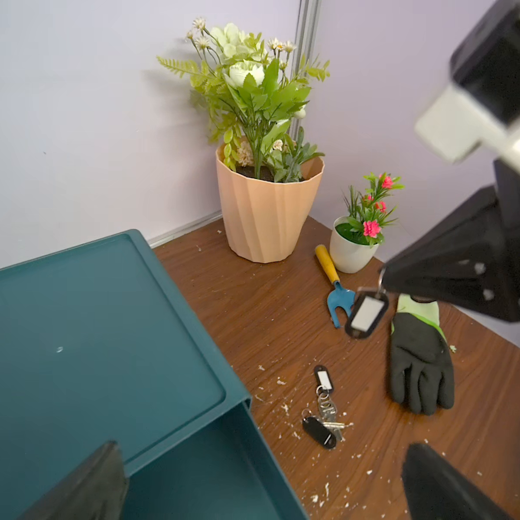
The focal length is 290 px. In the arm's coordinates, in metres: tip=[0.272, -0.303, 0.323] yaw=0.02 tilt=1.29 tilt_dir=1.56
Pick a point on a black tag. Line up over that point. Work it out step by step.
Black tag: at (369, 309)
Spot straight below the gripper: (244, 511)
Gap right in the picture: about 0.089 m
Gap up in the picture: about 0.115 m
Picture right, in the arm's axes = (cos(yaw), sin(yaw)) = (cos(0.02), sin(0.02)) = (1.000, 0.020)
Picture up, in the arm's axes = (-sin(yaw), cos(yaw)) = (-0.020, 1.000)
Move = gap right * picture right + gap up * picture up = 0.089 * (1.000, 0.020) + 0.115 * (-0.020, 1.000) = (0.087, 0.117) m
Goal = tip + move = (0.272, -0.303) + (0.087, 0.117) = (0.359, -0.186) m
Distance to move = sqrt(0.087^2 + 0.117^2) = 0.146 m
Already lined up (within 0.02 m)? 0.146 >= 0.02, so no
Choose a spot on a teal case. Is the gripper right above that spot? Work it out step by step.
Teal case: at (56, 354)
Spot straight below the gripper: (244, 511)
Gap right in the picture: about -0.130 m
Gap up in the picture: about 0.078 m
Picture right, in the arm's axes = (cos(yaw), sin(yaw)) = (cos(0.02), sin(0.02)) = (1.000, 0.020)
Picture up, in the arm's axes = (-sin(yaw), cos(yaw)) = (-0.020, 1.000)
Move = gap right * picture right + gap up * picture up = -0.130 * (1.000, 0.020) + 0.078 * (-0.020, 1.000) = (-0.132, 0.075) m
Goal = tip + move = (0.272, -0.303) + (-0.132, 0.075) = (0.140, -0.228) m
Distance to move = sqrt((-0.132)^2 + 0.075^2) = 0.152 m
Lined up (within 0.02 m)? 0.152 >= 0.02, so no
